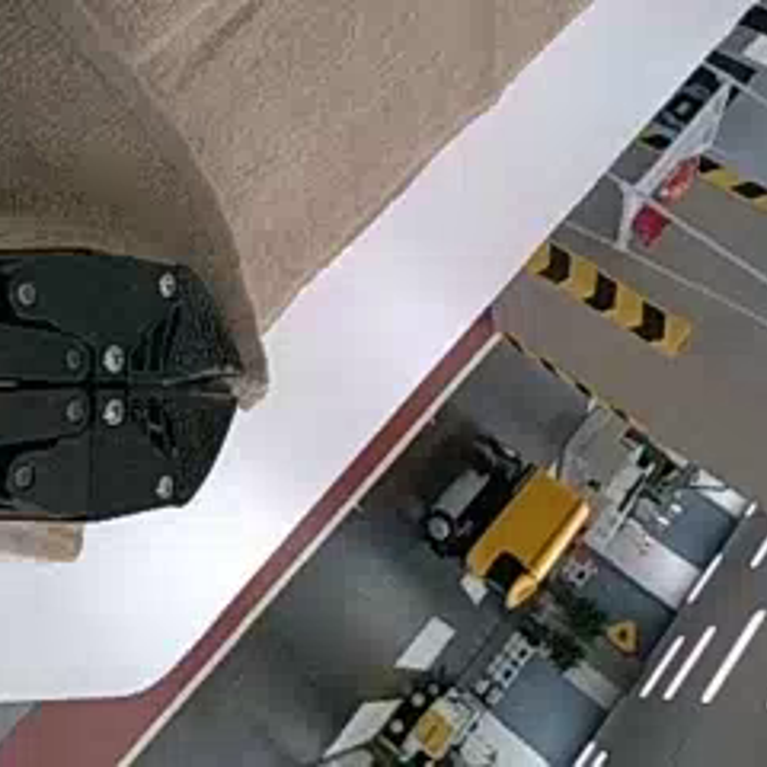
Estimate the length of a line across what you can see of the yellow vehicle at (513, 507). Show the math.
True size ≈ 70.9 cm
Edge pixels: (471, 570), (540, 470)
Size in pixels = √((540 − 471)² + (570 − 470)²) = 121 px
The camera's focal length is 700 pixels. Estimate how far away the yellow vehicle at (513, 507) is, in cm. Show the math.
Depth = focal length × true size ÷ size in pixels = 700 × 70.9 ÷ 121 = 410.2 cm
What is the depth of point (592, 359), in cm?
269.6
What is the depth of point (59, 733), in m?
2.179
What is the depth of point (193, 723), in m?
3.098
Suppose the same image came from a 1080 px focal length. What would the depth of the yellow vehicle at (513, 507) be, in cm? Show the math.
Depth = focal length × true size ÷ size in pixels = 1080 × 70.9 ÷ 121 = 632.8 cm
